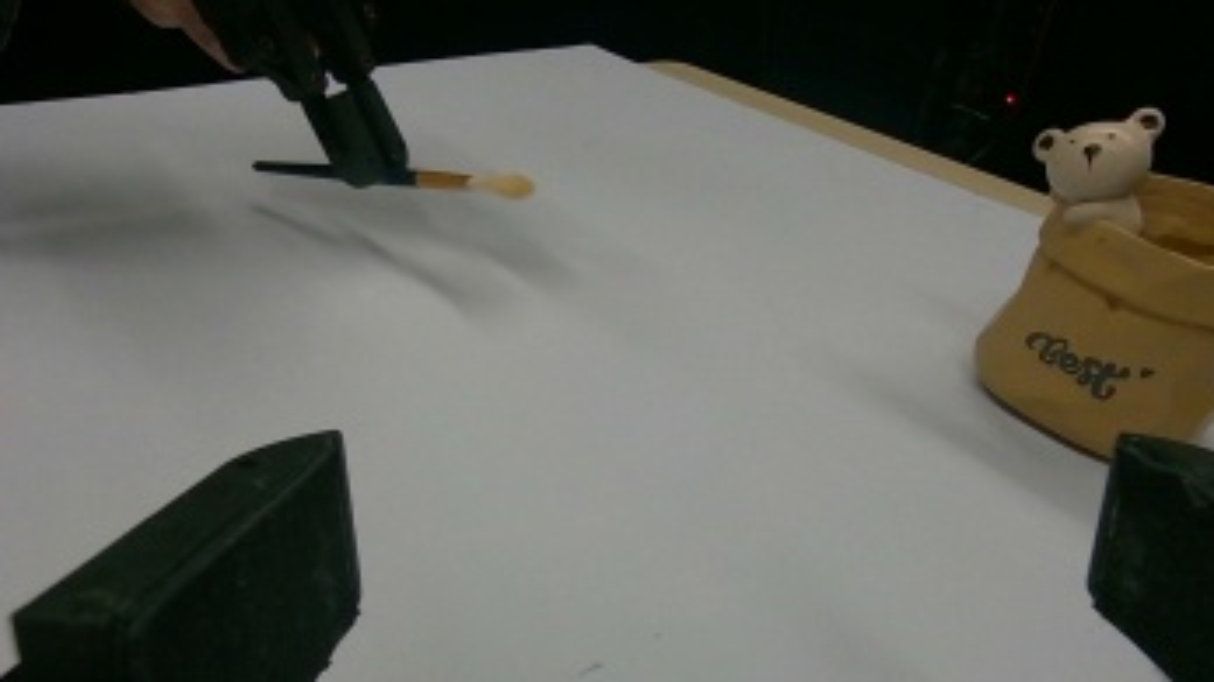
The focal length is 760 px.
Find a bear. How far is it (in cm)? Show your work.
Pixel: (1096, 155)
Edge pixels: (1089, 220), (1100, 123)
Size in pixels = sqrt((1100 - 1089)**2 + (220 - 123)**2) = 98 px
True size ~ 2.9 cm
Distance = focal length * true size / size in pixels = 760 * 2.9 / 98 = 22.5 cm
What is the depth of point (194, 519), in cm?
6.7
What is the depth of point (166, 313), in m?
0.30
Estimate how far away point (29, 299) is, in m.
0.30
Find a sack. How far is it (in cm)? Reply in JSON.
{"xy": [1124, 344], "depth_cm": 23.7}
